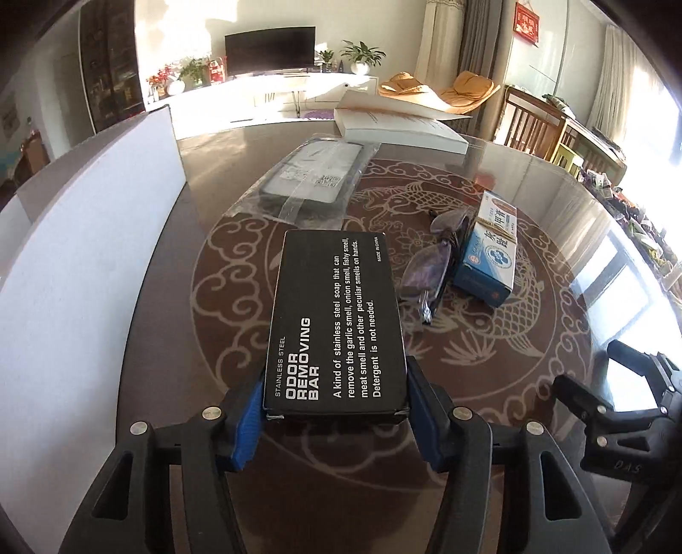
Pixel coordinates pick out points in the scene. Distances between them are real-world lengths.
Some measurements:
Can you measure point (156, 220) to point (450, 429)? No need to be exact.
258 millimetres.
Locate the blue medicine box with one point.
(490, 251)
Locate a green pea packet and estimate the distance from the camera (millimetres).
Not in frame.
Where in the image do you see the black box, and how far from the camera (in millimetres)?
(336, 324), 114 millimetres
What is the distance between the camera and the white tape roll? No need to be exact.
No white tape roll in this image.
